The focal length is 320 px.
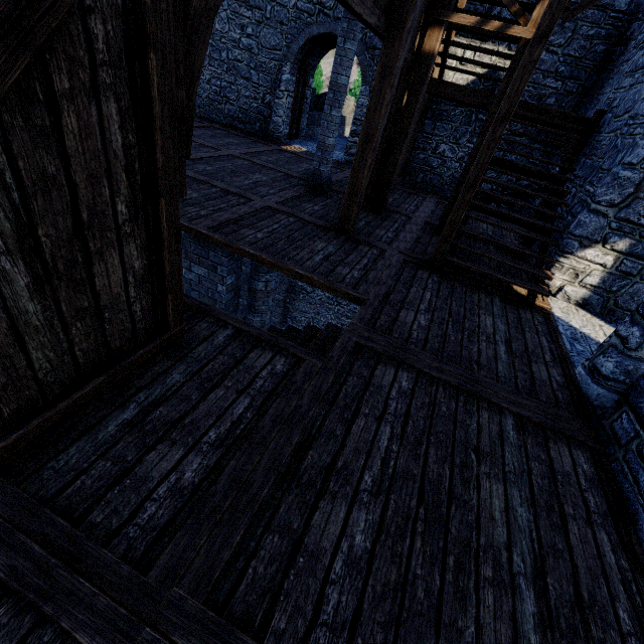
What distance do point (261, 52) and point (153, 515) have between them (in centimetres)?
1511

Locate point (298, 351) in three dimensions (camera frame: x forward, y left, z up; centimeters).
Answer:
(340, 25, -31)

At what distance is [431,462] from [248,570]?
1.62 meters

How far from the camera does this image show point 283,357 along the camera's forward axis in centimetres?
332

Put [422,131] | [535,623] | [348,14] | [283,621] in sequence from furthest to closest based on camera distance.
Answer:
[422,131] > [348,14] > [535,623] > [283,621]

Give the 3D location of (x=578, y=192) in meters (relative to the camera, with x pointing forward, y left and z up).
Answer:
(6.98, -5.55, 2.80)

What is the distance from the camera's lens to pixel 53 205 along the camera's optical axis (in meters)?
1.66

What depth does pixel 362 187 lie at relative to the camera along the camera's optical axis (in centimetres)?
582

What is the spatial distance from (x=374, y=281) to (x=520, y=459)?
303 centimetres

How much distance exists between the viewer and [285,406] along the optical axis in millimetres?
2807

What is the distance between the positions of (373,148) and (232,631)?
6.04 metres

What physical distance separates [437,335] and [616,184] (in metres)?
3.99

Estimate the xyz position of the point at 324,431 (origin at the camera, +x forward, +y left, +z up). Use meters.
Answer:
(2.73, -0.02, -0.93)

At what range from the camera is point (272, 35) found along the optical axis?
11.6 metres

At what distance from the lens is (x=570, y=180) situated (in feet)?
22.1

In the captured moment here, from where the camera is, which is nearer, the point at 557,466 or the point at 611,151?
the point at 557,466

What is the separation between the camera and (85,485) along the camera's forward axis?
202 cm

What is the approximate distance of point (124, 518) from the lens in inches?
76.2

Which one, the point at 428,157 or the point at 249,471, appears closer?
the point at 249,471

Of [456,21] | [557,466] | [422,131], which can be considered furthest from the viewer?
[422,131]

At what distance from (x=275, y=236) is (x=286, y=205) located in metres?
1.81

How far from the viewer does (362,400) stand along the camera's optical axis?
310 centimetres

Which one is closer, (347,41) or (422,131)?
(347,41)
